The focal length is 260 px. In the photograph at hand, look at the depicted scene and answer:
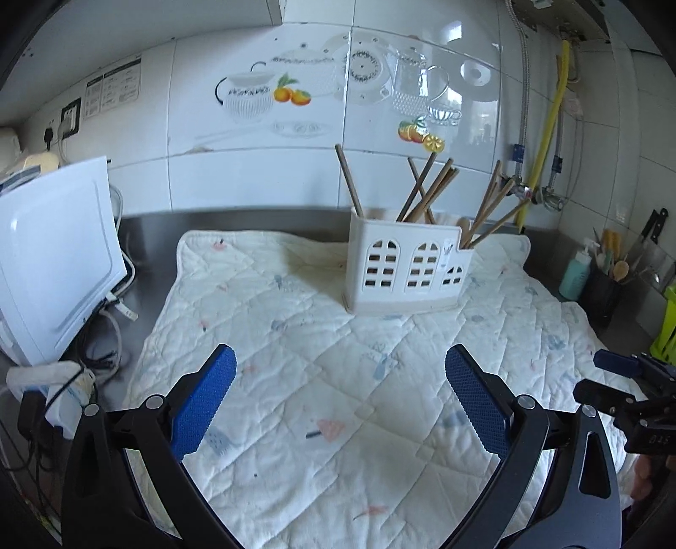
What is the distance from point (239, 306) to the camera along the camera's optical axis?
1.205 feet

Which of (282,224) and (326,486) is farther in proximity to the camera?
(282,224)

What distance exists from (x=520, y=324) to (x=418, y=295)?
202 mm

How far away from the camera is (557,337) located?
1.072 ft

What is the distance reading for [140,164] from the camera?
364 millimetres

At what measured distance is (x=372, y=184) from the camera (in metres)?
0.46

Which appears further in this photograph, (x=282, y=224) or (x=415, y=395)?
(x=282, y=224)

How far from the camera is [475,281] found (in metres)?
0.50

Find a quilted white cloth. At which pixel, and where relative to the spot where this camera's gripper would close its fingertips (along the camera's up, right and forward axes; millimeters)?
(321, 380), offset (-81, -21, 135)

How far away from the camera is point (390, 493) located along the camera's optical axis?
156mm

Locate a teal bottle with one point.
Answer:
(574,270)

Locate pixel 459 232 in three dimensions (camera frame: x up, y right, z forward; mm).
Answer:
(56, 165, 334)

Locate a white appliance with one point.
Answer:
(55,253)

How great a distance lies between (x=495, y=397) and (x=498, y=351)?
307mm

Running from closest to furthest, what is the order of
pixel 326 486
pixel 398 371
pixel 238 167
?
1. pixel 326 486
2. pixel 398 371
3. pixel 238 167

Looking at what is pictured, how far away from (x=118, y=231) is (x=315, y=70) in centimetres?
50.4

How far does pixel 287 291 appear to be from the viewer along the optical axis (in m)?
0.41

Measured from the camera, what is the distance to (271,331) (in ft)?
1.07

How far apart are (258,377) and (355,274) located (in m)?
0.18

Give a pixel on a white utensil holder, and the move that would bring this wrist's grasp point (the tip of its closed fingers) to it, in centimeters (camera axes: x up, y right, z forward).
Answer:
[407,270], offset (3.9, 9.3, 22.0)

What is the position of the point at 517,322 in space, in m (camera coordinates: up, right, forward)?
(-0.085, 0.306, 0.371)
